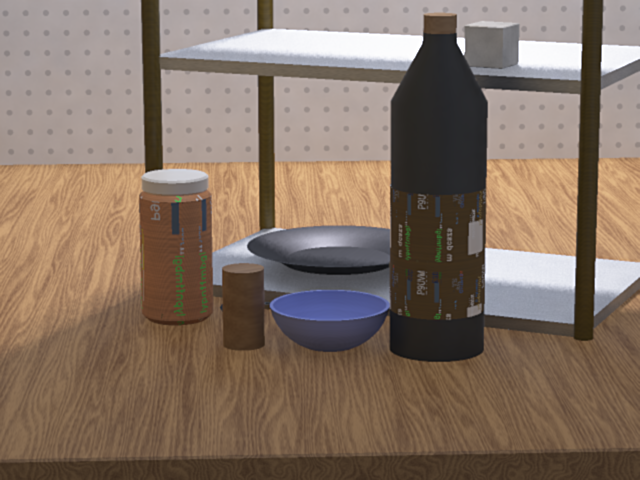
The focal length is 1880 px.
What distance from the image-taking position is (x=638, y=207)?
2.37 m

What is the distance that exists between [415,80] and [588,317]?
0.29m

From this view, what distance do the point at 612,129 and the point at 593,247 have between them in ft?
3.18

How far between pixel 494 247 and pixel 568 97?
1.937ft

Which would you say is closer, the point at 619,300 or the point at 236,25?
the point at 619,300

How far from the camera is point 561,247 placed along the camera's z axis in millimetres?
2158

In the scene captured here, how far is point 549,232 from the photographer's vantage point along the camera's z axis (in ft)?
7.33

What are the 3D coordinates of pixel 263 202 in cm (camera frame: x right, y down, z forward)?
(-6.6, -4.4, 219.2)

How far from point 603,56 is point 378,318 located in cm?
38.8

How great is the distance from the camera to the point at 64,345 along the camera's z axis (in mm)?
1770

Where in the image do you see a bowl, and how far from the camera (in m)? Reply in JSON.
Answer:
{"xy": [329, 309], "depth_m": 1.811}

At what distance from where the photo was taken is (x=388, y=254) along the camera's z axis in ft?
6.74

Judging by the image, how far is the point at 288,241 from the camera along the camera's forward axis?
2.08 metres

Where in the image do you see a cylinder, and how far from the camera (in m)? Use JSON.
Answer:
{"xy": [243, 306], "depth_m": 1.742}

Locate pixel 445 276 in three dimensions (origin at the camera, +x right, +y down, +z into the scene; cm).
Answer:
(11.3, 3.3, 169.5)

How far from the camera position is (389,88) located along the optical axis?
2.67 meters

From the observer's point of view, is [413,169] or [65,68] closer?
[413,169]

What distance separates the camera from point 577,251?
69.51 inches

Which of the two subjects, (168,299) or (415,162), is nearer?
(415,162)
